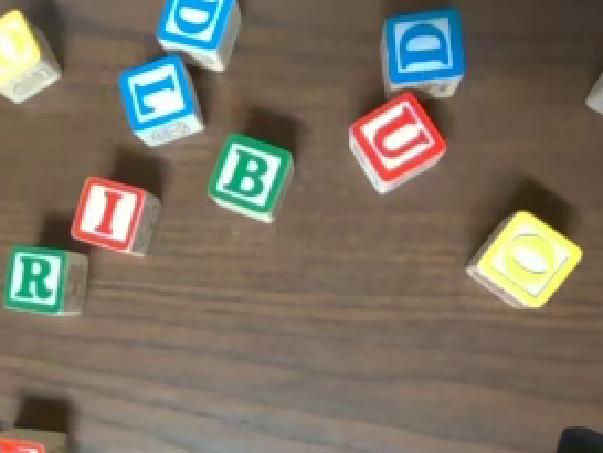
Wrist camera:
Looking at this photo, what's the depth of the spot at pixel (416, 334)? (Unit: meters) 0.338 m.
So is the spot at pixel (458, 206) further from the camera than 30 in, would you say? No.
